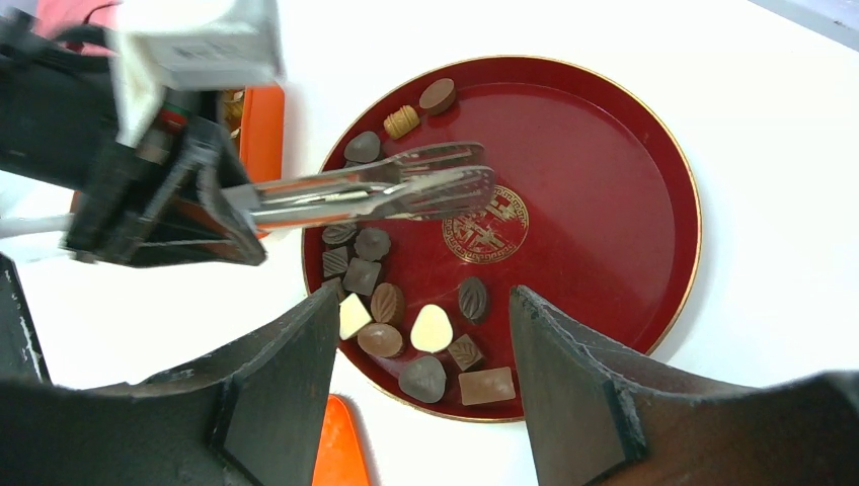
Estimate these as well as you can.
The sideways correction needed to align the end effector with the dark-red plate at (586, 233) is 0.122 metres right.
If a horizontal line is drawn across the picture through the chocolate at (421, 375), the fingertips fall above it.
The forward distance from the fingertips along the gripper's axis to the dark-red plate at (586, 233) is 0.135 metres.
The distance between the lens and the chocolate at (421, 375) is 0.309 metres.
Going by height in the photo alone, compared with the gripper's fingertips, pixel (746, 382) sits lower.
